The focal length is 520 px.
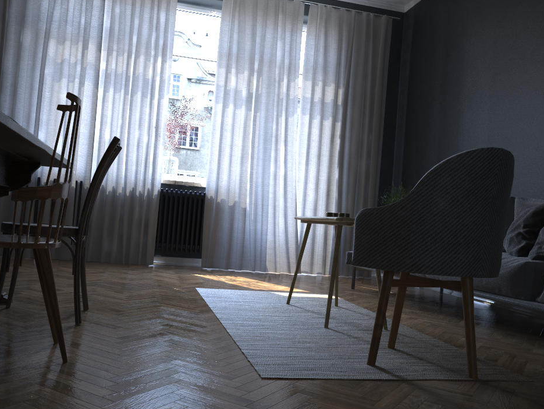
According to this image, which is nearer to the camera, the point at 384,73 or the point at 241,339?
the point at 241,339

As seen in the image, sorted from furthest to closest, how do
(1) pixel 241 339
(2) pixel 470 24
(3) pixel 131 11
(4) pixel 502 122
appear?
1. (3) pixel 131 11
2. (2) pixel 470 24
3. (4) pixel 502 122
4. (1) pixel 241 339

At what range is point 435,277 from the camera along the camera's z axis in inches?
120

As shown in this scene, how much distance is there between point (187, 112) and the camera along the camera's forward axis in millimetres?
4971

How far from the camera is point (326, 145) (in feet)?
17.5

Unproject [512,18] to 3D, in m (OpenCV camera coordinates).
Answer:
(1.86, -1.44, 4.05)

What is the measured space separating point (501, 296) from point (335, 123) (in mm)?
3107

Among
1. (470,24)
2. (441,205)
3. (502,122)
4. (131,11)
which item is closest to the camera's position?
(441,205)

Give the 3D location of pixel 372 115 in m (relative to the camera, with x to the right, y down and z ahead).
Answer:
(1.06, -0.95, 5.50)

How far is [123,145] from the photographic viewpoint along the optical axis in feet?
15.7

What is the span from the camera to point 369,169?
547cm

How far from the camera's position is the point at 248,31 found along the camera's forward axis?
17.0 ft

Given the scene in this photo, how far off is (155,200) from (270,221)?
3.77 ft

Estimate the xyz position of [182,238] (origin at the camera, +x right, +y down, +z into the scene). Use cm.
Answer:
(-87, 33, 498)

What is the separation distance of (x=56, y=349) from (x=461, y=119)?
3.92 m

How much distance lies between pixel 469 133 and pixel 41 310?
3.63 metres

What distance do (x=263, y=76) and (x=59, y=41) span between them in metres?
1.95

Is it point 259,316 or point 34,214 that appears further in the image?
point 34,214

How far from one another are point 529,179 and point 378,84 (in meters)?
2.18

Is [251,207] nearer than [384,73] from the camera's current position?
Yes

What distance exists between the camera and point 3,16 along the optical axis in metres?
4.59

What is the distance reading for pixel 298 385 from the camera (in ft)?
5.19

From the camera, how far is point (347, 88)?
17.6 feet
